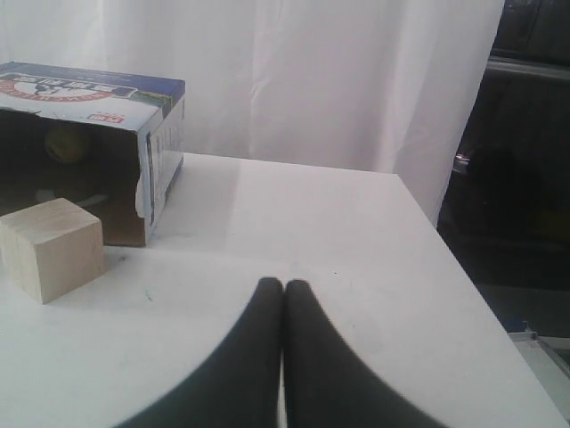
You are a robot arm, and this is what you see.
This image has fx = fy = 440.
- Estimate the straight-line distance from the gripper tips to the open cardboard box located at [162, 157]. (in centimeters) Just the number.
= 43
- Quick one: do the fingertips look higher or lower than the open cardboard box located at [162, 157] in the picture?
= lower
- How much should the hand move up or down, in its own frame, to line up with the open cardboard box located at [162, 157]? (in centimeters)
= 7 down
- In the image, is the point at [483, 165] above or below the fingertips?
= above
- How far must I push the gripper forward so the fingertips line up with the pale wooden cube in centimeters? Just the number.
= 23
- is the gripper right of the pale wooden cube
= yes
